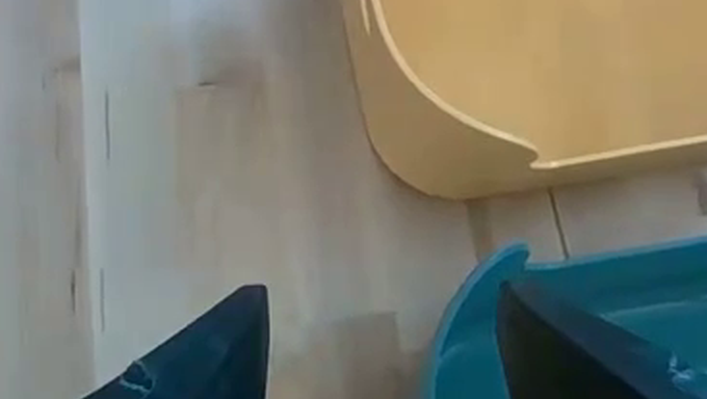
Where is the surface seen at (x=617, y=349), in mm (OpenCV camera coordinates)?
(33, 19, 78)

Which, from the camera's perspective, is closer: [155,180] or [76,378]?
[76,378]

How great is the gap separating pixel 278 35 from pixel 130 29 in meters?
0.074

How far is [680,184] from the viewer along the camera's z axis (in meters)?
0.324

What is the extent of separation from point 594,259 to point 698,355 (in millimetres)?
108

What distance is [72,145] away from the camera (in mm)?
291

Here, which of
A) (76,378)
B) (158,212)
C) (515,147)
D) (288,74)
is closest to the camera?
(515,147)

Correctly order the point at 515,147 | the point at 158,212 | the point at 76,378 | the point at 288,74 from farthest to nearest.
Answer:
1. the point at 288,74
2. the point at 158,212
3. the point at 76,378
4. the point at 515,147

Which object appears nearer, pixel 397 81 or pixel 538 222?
pixel 397 81

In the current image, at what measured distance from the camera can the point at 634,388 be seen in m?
0.068

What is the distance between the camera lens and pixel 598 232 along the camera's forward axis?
0.311m

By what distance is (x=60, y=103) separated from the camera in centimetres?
29.6

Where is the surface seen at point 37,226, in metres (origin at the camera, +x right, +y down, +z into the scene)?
(-0.143, 0.012, 0.278)

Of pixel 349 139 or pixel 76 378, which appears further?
pixel 349 139

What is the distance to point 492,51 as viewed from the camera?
32.8cm

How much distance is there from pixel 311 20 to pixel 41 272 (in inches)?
7.06

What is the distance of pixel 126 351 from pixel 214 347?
0.692 ft

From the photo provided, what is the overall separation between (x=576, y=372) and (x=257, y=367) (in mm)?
44

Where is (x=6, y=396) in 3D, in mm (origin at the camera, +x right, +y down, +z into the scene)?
(-145, 82, 256)

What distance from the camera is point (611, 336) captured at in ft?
0.274

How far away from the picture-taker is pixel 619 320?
0.952 feet

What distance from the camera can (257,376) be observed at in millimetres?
92

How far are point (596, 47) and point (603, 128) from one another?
47 millimetres
